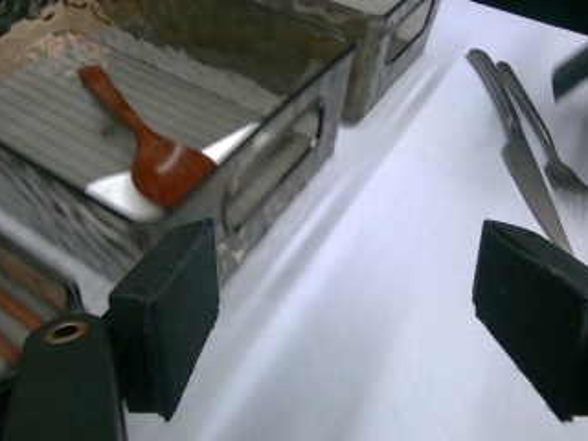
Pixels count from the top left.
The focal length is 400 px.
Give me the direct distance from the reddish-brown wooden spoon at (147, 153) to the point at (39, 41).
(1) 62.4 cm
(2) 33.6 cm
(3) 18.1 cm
(3)
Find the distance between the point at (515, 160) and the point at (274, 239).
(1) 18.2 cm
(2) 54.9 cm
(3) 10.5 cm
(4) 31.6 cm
(1)
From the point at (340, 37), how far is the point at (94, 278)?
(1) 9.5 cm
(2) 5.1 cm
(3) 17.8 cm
(3)
